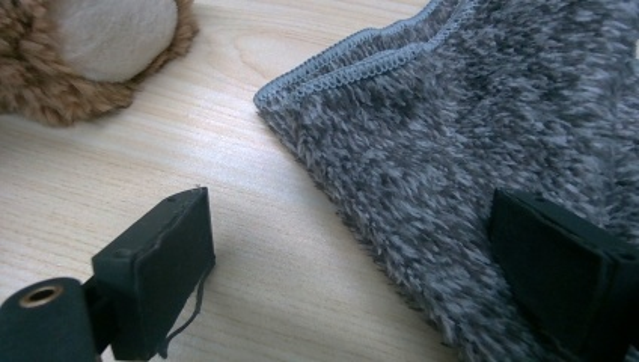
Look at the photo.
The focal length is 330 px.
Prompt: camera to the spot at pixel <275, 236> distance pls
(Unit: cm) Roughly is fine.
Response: It's 10 centimeters away.

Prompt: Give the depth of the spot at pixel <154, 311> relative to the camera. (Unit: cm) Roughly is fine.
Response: Close to 6 centimeters.

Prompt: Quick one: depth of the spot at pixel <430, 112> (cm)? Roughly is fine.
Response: Estimated at 11 centimeters.

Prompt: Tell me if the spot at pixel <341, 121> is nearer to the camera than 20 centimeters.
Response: yep

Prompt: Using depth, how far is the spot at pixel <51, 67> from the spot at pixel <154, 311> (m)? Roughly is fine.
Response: They're about 0.09 meters apart.

